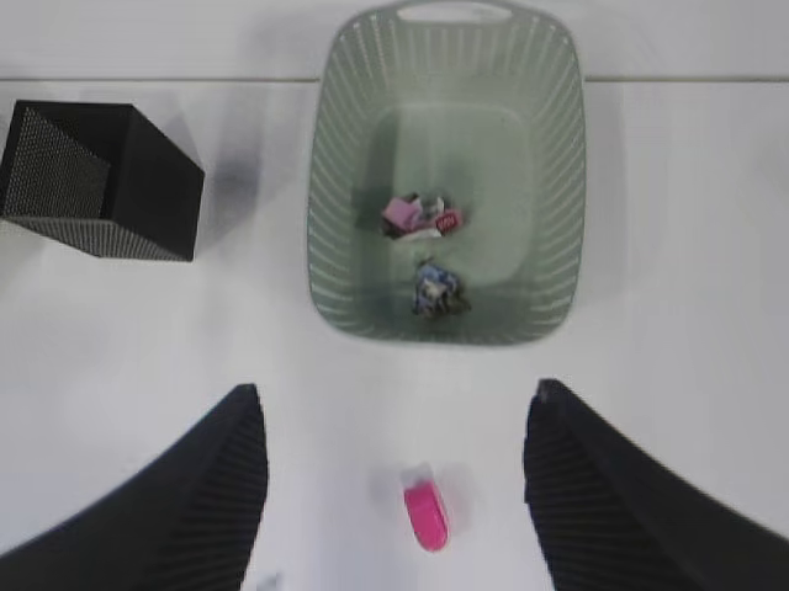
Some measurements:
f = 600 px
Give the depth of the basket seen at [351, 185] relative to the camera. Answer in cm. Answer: 43.0
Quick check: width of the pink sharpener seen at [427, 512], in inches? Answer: 0.8
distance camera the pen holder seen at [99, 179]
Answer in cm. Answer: 43.4
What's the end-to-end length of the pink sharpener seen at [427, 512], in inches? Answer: 1.6
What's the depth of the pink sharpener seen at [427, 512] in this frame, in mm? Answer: 358
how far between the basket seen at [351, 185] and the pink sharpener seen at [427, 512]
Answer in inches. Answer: 8.7
